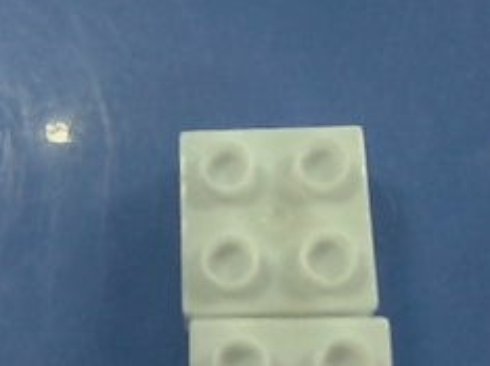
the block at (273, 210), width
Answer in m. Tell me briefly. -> The block at (273, 210) is roughly 0.032 m across.
